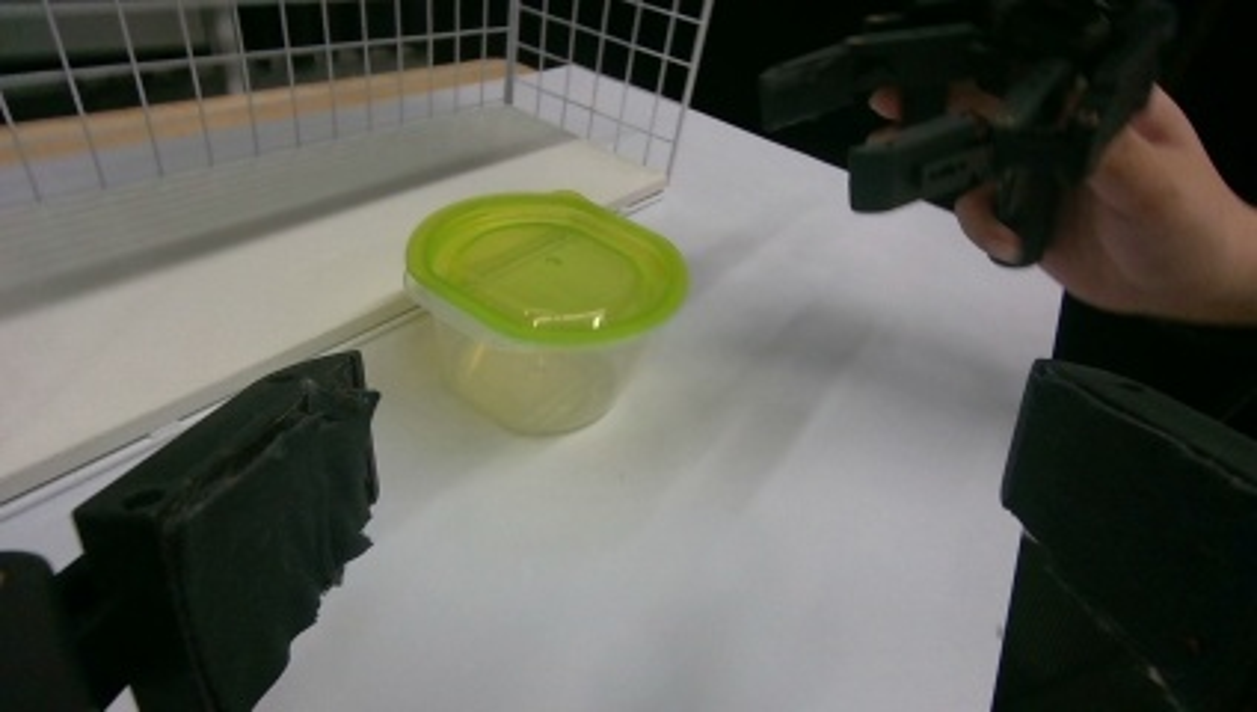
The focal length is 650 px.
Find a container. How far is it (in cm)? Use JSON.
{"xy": [546, 307], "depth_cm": 23.0}
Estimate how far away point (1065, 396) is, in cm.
7.8
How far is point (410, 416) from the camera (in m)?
0.255
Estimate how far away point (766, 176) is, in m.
0.531
